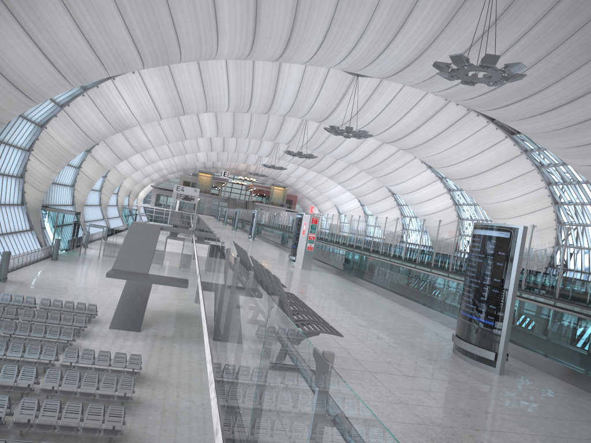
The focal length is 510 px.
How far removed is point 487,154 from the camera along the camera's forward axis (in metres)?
47.6

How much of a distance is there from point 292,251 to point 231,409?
1566 cm

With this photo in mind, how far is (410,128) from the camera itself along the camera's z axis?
47.5 metres

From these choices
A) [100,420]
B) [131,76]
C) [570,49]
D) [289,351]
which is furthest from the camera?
[131,76]

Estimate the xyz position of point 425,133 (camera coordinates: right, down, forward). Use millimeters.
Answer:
(12066, -8196, 47662)

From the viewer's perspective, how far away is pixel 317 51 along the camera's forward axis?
29.8m

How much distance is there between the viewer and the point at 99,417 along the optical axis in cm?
1331

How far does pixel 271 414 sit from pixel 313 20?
27022 millimetres

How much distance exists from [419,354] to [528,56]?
86.0ft

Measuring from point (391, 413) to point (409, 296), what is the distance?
759 centimetres

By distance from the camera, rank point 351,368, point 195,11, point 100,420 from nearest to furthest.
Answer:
1. point 351,368
2. point 100,420
3. point 195,11

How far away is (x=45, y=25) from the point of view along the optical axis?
919 inches

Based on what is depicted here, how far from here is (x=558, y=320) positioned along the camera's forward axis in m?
7.04

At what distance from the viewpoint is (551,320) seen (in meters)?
7.19

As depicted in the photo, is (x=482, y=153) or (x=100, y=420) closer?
(x=100, y=420)

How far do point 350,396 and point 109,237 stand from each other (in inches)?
2014

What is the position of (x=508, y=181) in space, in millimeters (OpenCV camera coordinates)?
(20464, -3860, 49247)

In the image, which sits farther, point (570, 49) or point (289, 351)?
point (570, 49)

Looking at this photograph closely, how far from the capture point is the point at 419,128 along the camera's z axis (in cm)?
4721

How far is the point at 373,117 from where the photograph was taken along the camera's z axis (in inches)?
1853

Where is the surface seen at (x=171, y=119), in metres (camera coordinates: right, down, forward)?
(-14.36, -11.82, 59.37)

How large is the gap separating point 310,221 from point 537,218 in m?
41.0
